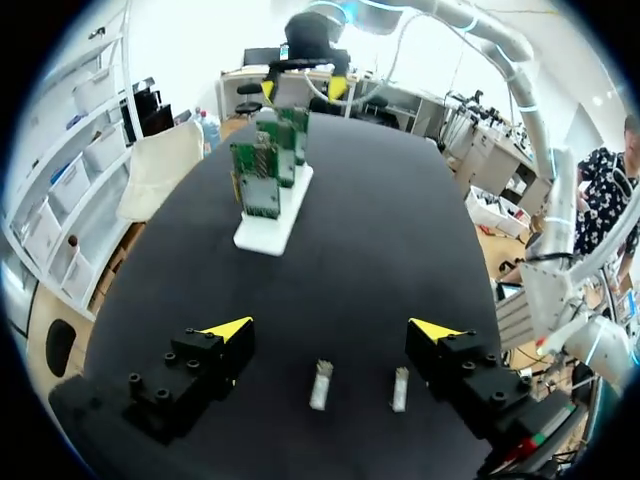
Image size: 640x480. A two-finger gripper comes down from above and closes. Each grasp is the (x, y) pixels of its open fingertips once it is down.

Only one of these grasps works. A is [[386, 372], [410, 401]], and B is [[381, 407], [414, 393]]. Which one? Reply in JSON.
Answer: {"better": "B", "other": "slips"}

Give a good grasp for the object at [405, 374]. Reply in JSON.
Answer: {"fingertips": [[384, 389], [411, 389]]}

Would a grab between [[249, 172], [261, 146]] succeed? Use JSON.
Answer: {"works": true}

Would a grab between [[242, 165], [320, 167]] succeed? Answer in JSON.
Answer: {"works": false, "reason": "slips"}

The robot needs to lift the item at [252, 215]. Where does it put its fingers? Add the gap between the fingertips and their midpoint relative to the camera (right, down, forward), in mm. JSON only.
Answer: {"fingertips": [[220, 161], [290, 157]], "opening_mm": 86, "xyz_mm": [-89, -101, 221]}

